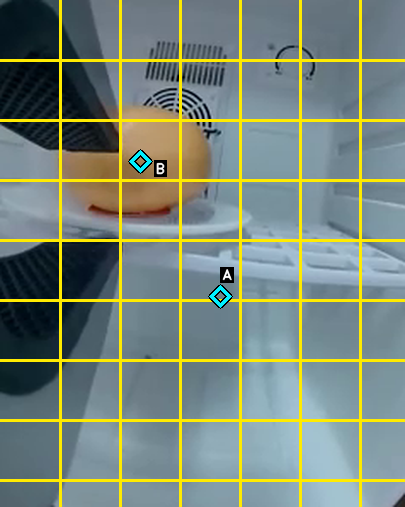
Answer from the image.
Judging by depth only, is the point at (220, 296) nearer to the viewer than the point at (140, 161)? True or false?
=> False
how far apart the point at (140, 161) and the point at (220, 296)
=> ~20.1 cm
